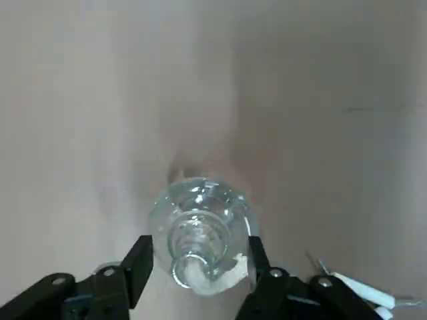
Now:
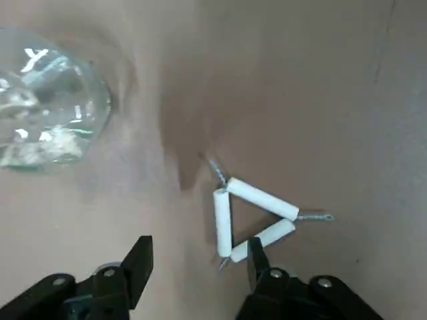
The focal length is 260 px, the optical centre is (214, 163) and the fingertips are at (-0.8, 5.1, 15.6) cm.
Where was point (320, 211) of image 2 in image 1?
[411, 298]
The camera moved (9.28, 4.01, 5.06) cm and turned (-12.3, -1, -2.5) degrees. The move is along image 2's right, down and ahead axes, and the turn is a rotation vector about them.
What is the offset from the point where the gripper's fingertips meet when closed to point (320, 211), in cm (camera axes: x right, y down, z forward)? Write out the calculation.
In image 1: (411, 298)
Lens distortion: small
With the camera's turn undone = (411, 298) rotated by (12.3, 1, 2.5) degrees = (397, 242)
Parallax in x = 397 − 320 = 77 px
Pixels from centre = 397 − 214 = 183 px
Depth = (focal length × move right − pixels from centre × move ahead) / parallax = (260 × 9.28 − 183 × 5.06) / 77 = (2412.8 − 925.98) / 77 = 1486.82 / 77 = 19.3 cm
Right of the camera = (x − centre x) × depth / focal length = (320 − 214) × 19.3 / 260 = 7.9 cm
Down from the camera = (y − centre y) × depth / focal length = (211 − 163) × 19.3 / 260 = 3.6 cm
From the fingertips = (right, down, depth) − fingertips = (7.9, 3.6, 19.3) − (-0.8, 5.1, 15.6) = (8.7, -1.5, 3.7) cm
If I closed now, would that point be between the fingertips? no
